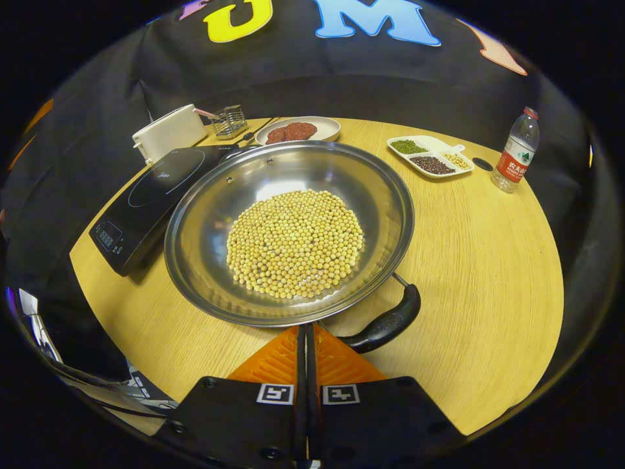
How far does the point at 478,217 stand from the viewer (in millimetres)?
254

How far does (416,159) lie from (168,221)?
453 millimetres

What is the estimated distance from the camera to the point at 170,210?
0.272m

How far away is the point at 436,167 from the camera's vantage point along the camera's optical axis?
0.325 metres

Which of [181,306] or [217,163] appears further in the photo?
[217,163]

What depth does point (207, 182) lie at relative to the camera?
0.794ft

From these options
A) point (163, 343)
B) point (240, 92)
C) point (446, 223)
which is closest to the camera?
point (163, 343)

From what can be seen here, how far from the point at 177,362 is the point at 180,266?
0.140 meters

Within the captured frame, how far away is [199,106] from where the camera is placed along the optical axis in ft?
2.074

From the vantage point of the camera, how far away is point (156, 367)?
6.09 inches

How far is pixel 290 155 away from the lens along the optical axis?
0.883ft

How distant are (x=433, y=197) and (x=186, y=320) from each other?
408 mm

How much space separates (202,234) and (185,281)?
0.269 ft

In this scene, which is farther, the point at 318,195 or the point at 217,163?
the point at 217,163

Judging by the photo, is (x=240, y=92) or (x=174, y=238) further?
(x=240, y=92)

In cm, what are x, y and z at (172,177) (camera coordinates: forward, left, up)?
(33.3, 27.5, 13.0)

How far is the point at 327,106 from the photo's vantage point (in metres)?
0.553

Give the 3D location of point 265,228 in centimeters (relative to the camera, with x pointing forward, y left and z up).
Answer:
(25.2, 5.8, 0.9)

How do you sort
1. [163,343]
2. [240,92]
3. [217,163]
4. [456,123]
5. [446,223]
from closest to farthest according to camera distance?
[163,343] < [446,223] < [217,163] < [456,123] < [240,92]

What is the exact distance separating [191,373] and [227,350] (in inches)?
2.48

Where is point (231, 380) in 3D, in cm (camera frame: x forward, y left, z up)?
(6.4, 3.4, -7.0)

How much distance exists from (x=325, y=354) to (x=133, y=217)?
38.5 centimetres

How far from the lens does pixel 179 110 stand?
0.443 metres
